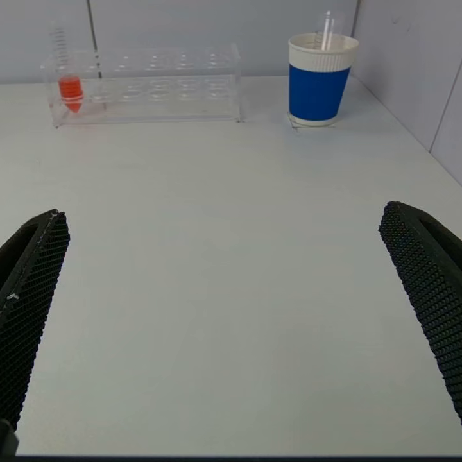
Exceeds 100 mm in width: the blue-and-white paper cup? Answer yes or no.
No.
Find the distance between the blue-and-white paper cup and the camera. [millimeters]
Roughly 453 mm.
